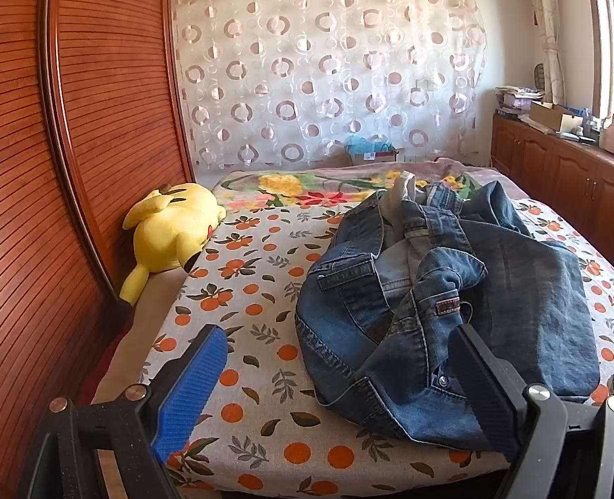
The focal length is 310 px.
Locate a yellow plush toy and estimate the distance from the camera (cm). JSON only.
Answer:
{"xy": [172, 230], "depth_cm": 73.1}

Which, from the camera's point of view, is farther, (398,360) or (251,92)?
(251,92)

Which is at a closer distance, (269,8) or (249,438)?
(249,438)

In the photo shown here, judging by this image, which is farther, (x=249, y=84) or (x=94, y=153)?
(x=249, y=84)

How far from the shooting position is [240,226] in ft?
1.725

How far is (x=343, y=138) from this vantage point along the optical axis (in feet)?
6.636

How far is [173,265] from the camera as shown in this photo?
76.2 cm

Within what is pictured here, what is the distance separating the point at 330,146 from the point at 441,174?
37.03 inches

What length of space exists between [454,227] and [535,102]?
1.891 metres

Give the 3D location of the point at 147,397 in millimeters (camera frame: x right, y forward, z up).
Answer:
(-44, 70, -40)

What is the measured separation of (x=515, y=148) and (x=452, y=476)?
2142 mm

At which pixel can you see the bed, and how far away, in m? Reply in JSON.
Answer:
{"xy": [254, 322], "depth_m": 0.330}

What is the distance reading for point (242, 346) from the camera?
0.301m

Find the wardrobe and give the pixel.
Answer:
(44,138)

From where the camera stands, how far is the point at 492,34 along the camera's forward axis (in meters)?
1.523

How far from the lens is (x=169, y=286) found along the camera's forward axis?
72.2cm

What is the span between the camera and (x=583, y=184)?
1.080m

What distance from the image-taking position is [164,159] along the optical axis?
3.487 feet

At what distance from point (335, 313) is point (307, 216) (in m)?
0.266

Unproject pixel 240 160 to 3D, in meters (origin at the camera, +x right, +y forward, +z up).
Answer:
(-0.483, 2.131, 0.629)
